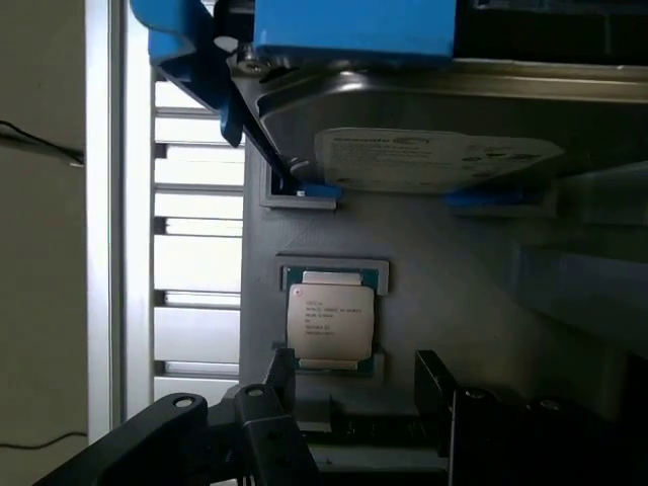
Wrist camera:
Input: If I'm looking through this camera, how far away is the cpu at [329, 322] in cm?
Output: 19.2
Input: Distance between the large silver hard drive at [435, 152] and the cpu at [329, 322] please
Answer in cm.
Output: 11.2
Input: Of point [71, 84] and the large silver hard drive at [435, 152], which is a longer way from the camera?
Output: point [71, 84]
Input: Point [576, 171] — depth in cm?
Output: 12.1
Input: distance from camera to point [203, 365] in cm?
Output: 21.8
Input: Which is farther from the spot the photo was taken from, point [596, 290] or point [61, 375]?
Output: point [61, 375]
Input: is point [43, 66] further away than 300 cm from cam
Answer yes or no.
Output: No
Input: Length of the straight line joining point [203, 365] and point [61, 375] in cm?
Output: 110.2
